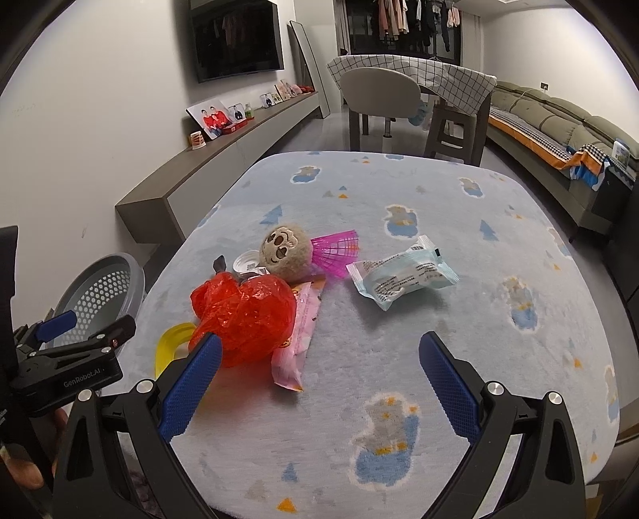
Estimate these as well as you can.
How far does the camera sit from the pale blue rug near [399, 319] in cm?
The distance between the lens and the pale blue rug near [399, 319] is 24.2 centimeters.
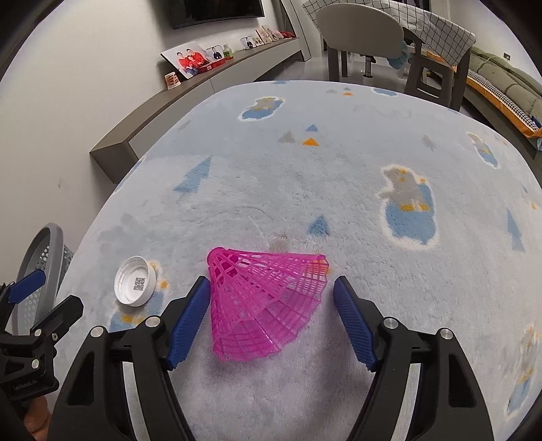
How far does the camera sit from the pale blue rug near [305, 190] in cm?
The distance between the lens and the pale blue rug near [305, 190] is 16.5 centimeters.
